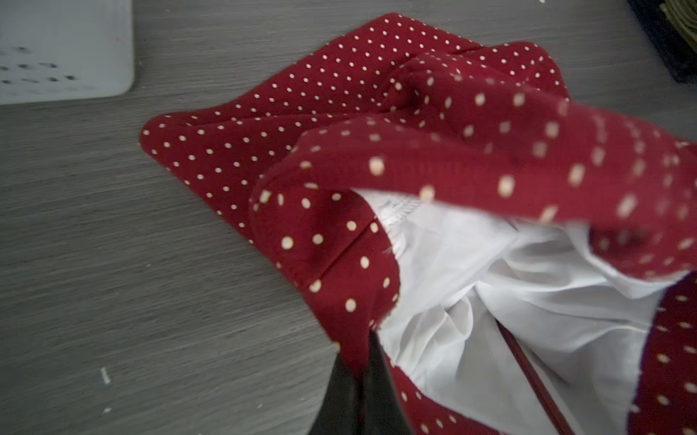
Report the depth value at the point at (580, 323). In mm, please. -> 150 mm.
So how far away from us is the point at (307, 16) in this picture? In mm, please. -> 235 mm.
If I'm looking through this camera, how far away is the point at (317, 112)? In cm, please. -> 20.5 cm.
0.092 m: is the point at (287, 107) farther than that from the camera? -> Yep.
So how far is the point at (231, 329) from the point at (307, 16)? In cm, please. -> 26.3 cm.
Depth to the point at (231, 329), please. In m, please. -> 0.165 m.
